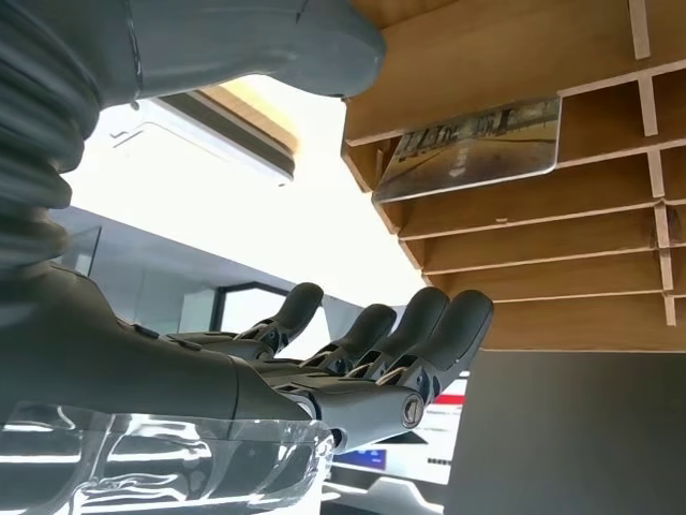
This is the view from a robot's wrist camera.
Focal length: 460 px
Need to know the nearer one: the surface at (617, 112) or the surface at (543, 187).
The surface at (617, 112), it seems.
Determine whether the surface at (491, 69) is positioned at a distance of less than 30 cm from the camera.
Yes
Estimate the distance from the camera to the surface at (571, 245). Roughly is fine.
It's about 18 cm away.
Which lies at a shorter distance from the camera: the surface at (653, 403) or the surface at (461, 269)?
The nearer one is the surface at (461, 269).
